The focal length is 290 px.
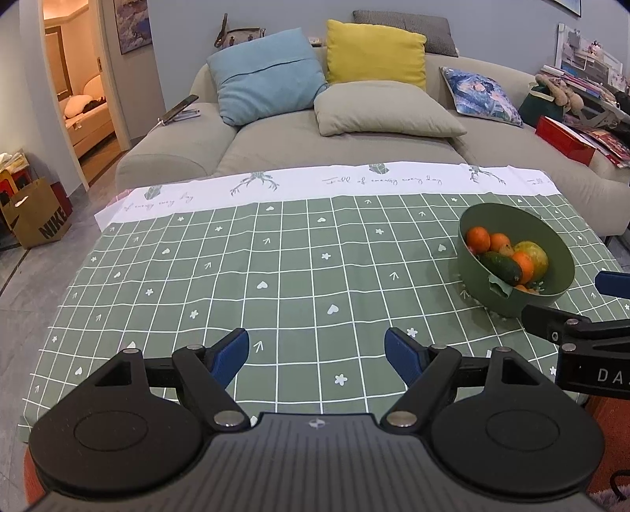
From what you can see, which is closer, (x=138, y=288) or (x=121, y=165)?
(x=138, y=288)

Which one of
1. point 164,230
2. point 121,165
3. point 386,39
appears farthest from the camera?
point 386,39

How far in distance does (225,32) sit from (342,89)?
2.386 ft

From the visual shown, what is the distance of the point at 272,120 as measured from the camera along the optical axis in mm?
945

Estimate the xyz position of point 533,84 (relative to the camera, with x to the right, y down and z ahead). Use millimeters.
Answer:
(1028, -848, 905)

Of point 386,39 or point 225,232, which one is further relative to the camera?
point 386,39

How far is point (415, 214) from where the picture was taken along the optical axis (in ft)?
1.682

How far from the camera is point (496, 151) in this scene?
75.0 cm

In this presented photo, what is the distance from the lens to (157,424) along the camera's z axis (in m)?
0.051

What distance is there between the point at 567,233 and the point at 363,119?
609 mm

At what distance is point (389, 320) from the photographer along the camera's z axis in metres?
0.355

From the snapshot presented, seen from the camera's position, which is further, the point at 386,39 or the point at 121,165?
the point at 386,39

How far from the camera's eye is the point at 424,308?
0.363 metres

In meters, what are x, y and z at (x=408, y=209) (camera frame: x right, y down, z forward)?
(0.171, -0.100, 0.525)

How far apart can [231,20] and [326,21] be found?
471 mm

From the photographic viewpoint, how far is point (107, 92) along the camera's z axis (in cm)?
186.0

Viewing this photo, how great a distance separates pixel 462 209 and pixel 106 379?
0.592 m

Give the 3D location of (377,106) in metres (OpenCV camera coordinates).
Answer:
(0.180, -0.465, 0.768)

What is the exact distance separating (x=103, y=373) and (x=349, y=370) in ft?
0.902

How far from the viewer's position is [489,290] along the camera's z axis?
307 mm

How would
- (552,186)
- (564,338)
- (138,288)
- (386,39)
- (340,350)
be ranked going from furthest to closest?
(386,39)
(552,186)
(138,288)
(340,350)
(564,338)

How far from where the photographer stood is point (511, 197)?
557 millimetres

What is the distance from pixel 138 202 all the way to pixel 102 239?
145mm
